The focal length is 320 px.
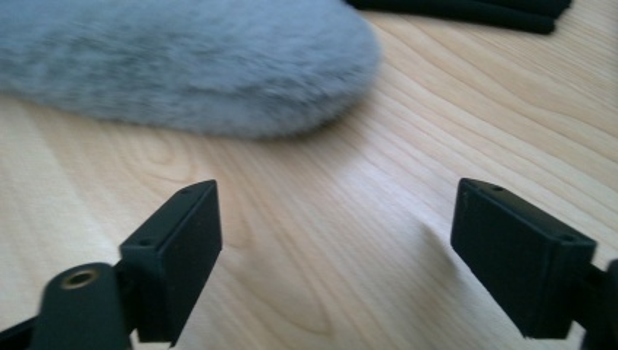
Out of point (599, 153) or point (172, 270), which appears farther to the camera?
point (599, 153)

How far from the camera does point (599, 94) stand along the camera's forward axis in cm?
13.4

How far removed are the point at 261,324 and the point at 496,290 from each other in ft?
0.225

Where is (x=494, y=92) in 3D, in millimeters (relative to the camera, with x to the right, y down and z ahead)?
(81, -36, 138)

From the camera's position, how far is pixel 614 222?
0.110 m

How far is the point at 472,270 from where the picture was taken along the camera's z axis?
0.268ft

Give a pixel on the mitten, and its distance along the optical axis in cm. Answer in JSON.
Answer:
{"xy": [190, 66], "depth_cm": 10.9}

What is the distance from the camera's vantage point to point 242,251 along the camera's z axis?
11.2 cm

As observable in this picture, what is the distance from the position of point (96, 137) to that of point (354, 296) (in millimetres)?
126

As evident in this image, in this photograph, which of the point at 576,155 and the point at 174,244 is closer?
the point at 174,244

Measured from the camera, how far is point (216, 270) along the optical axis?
0.110 m

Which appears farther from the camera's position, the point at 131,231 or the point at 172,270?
the point at 131,231

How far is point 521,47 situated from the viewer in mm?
148

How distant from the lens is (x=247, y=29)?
0.106 meters

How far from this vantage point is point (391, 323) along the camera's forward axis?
0.100 m

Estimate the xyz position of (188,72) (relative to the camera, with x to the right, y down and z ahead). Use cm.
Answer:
(-4.2, -3.6, 11.1)

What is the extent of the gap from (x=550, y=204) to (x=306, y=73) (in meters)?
0.099

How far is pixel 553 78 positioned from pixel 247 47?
133 millimetres
